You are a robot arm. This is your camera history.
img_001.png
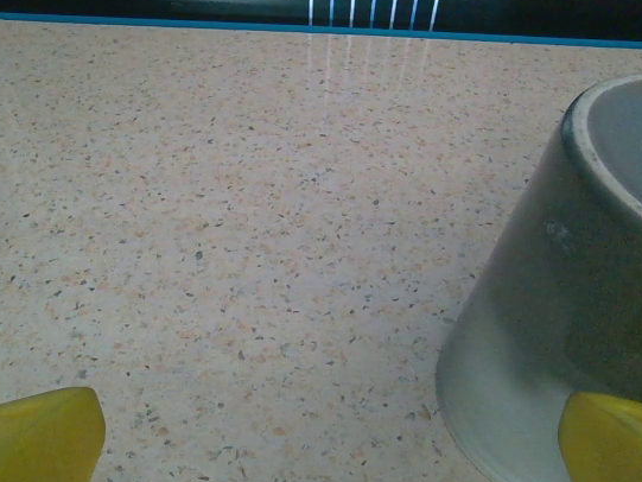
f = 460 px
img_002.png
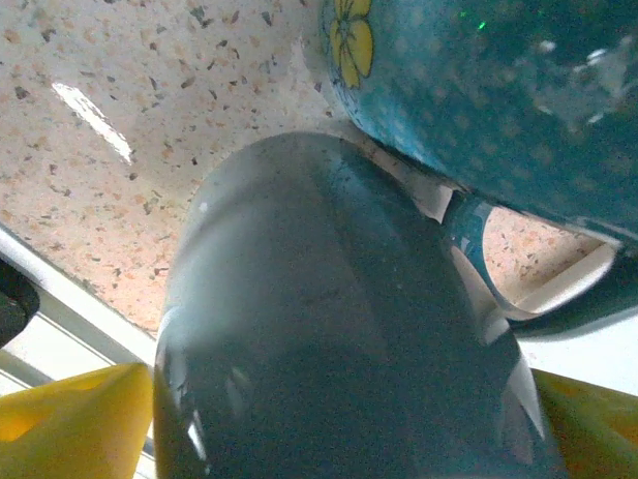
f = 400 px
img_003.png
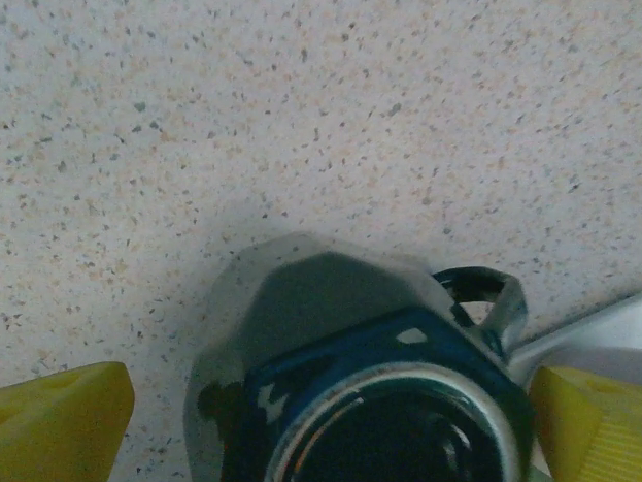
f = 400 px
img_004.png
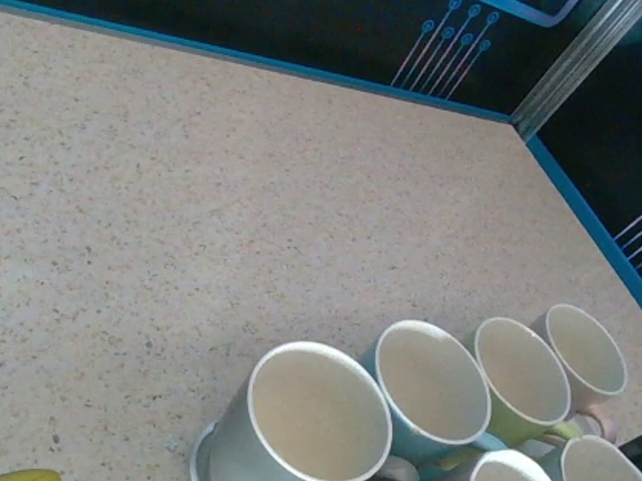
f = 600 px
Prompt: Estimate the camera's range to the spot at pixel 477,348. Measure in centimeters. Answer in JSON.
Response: {"value_cm": 38.2}

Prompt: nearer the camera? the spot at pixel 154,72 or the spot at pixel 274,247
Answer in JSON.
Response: {"value": "spot at pixel 274,247"}

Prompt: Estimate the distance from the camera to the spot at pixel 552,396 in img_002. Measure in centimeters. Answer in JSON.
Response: {"value_cm": 7.4}

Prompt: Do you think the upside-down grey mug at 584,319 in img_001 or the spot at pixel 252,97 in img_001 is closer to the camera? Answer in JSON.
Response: {"value": "upside-down grey mug at 584,319 in img_001"}

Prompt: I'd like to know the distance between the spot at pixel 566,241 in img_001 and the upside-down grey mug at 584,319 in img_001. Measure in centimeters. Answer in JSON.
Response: {"value_cm": 1.7}

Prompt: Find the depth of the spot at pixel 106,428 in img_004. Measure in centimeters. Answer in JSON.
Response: {"value_cm": 34.8}

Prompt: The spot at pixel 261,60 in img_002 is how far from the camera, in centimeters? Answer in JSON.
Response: {"value_cm": 11.4}

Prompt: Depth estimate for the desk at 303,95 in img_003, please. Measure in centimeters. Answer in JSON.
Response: {"value_cm": 17.3}

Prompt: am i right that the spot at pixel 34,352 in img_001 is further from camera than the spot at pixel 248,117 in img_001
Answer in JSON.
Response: {"value": false}

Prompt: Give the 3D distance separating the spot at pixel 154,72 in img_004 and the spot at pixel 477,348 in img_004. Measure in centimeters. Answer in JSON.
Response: {"value_cm": 41.1}

